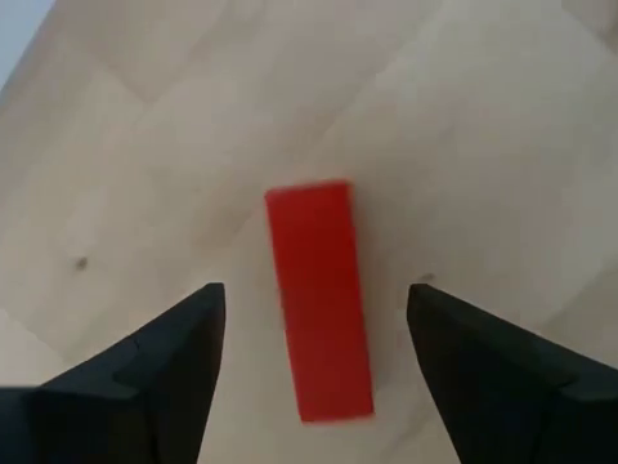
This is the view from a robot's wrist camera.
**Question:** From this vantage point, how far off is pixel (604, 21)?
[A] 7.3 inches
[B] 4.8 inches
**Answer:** B

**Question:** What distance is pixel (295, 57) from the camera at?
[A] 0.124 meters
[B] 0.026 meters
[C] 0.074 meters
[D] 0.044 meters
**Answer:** A

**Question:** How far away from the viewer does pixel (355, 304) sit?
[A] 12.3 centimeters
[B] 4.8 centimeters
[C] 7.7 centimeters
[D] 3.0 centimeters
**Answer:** A

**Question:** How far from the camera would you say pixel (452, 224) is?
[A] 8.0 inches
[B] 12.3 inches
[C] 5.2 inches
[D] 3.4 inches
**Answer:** C

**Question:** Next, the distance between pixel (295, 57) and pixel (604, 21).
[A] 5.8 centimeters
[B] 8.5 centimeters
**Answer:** B

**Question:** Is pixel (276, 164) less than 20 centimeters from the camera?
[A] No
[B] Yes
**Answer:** B

